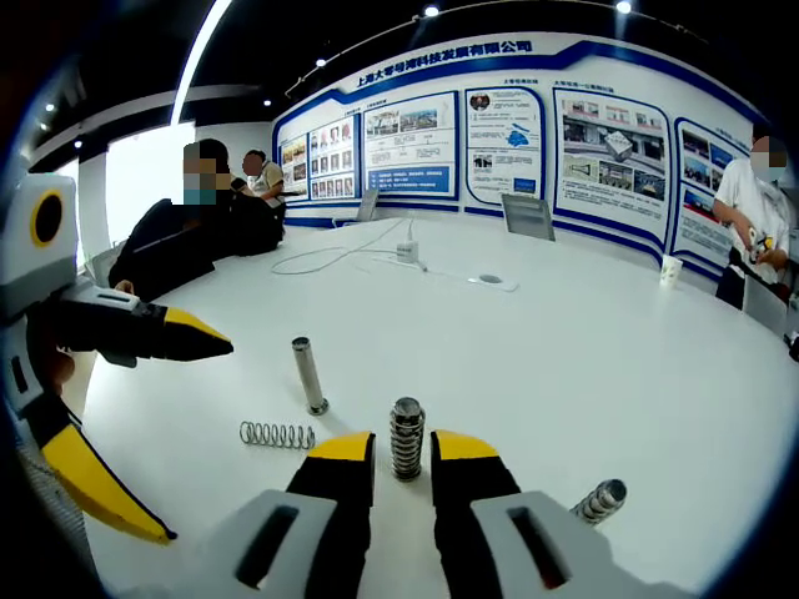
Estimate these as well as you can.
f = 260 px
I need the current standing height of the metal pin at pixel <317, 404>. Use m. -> 0.058 m
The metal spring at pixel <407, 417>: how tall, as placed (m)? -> 0.059 m
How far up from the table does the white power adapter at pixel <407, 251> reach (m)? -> 0.039 m
